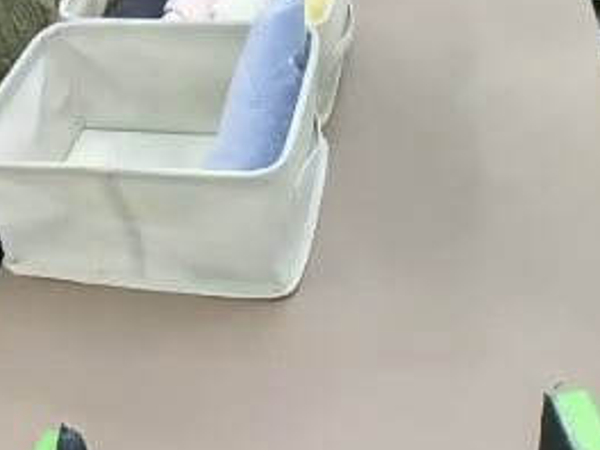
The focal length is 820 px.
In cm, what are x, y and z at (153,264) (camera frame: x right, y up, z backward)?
(-12.5, -3.4, -70.0)

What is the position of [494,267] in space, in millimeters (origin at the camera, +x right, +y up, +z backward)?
(183, -40, -762)

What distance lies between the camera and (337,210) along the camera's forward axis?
0.81 metres

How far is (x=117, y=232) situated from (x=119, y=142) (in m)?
0.17

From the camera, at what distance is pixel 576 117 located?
0.95m

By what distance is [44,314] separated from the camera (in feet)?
2.21

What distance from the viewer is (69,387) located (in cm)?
62.4

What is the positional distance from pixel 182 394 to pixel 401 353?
0.604 ft

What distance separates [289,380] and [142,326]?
0.436 ft

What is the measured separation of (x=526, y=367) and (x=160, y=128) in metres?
0.43

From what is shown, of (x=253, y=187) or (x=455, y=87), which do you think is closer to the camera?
(x=253, y=187)

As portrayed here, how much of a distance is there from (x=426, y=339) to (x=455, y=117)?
336mm

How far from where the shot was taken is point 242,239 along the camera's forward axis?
0.67m

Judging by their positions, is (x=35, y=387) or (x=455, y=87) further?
(x=455, y=87)

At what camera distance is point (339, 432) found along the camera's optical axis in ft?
2.03

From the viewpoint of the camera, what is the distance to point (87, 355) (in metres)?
0.65

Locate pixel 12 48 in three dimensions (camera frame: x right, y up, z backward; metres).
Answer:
(-0.282, 0.174, -0.766)

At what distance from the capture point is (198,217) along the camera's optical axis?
654 millimetres

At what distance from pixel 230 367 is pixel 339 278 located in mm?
139

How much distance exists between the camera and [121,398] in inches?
24.51
